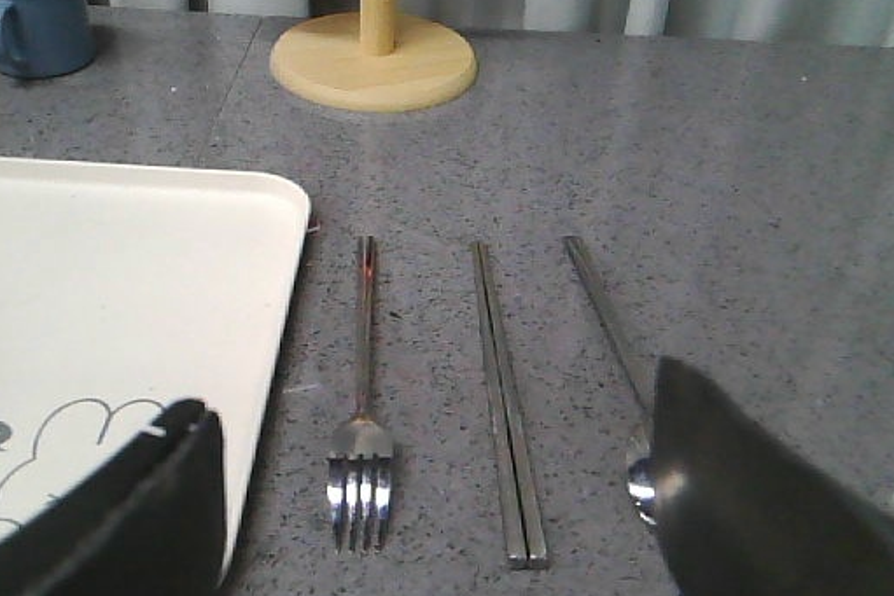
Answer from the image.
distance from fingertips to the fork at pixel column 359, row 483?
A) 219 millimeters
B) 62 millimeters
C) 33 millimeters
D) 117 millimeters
A
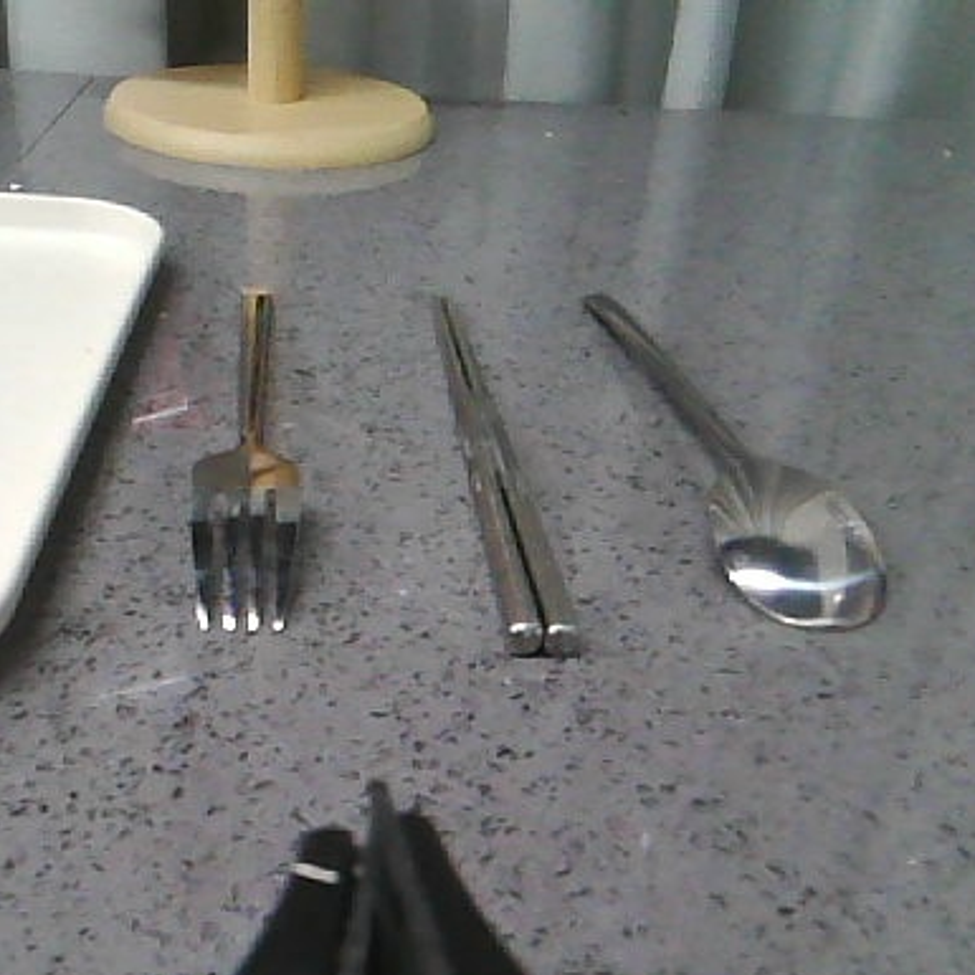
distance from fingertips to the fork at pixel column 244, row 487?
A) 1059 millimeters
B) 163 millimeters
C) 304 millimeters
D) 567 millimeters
B
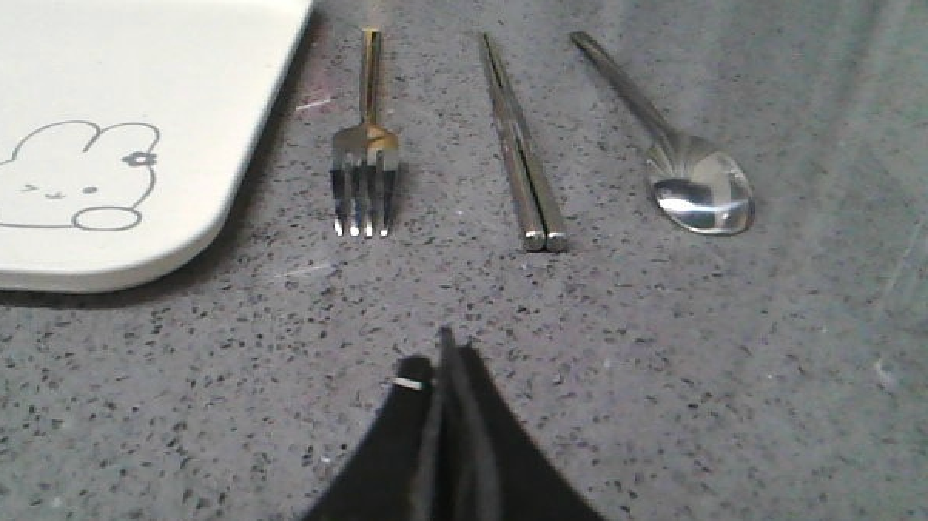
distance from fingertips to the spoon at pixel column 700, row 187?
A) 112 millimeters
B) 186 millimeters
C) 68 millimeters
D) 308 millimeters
B
